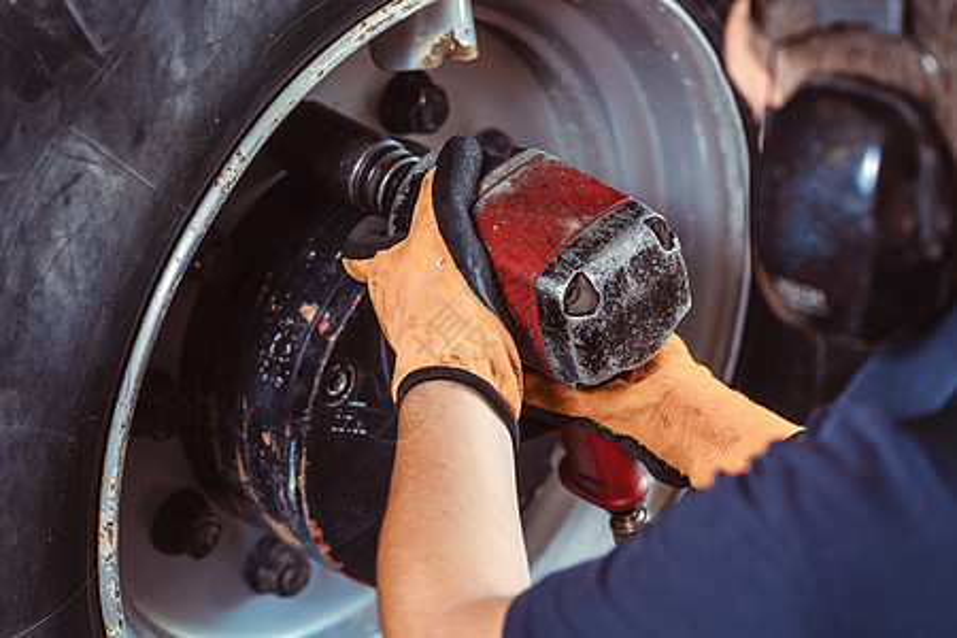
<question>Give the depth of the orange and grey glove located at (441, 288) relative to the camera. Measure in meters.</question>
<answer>0.927 meters</answer>
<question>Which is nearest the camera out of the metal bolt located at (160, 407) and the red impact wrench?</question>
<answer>the red impact wrench</answer>
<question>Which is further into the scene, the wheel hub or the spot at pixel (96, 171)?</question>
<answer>the wheel hub</answer>
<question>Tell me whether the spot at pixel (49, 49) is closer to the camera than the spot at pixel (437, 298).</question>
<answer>yes</answer>
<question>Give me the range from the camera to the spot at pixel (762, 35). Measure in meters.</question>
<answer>0.746 meters</answer>
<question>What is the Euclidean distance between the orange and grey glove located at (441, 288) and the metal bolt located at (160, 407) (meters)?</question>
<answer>0.261 meters</answer>
